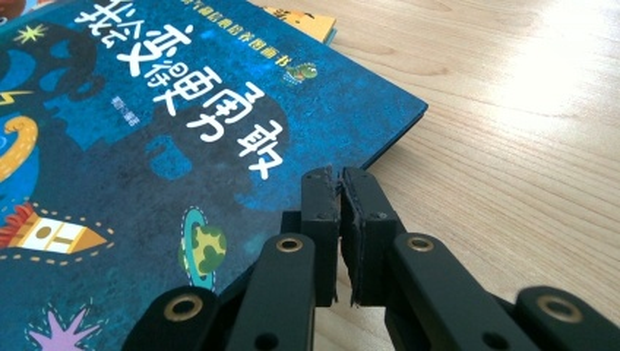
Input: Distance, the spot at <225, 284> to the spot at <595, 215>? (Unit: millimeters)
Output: 145
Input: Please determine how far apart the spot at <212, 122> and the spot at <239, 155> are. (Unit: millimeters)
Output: 22
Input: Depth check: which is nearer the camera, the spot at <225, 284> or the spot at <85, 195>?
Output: spot at <225, 284>
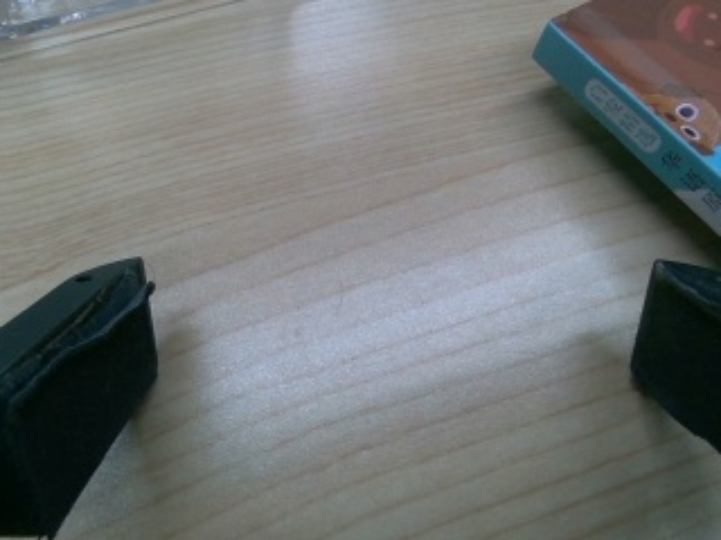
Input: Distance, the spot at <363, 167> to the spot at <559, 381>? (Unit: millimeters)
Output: 62
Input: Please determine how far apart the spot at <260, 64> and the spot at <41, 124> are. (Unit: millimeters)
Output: 57
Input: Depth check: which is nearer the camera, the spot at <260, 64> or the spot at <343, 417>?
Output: spot at <343, 417>
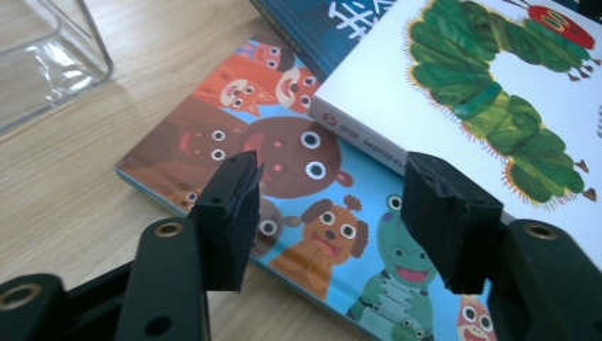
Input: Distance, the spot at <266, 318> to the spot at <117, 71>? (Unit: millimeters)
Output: 153
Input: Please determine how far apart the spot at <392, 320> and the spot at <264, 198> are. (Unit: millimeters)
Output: 67
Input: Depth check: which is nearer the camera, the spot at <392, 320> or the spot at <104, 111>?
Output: spot at <392, 320>
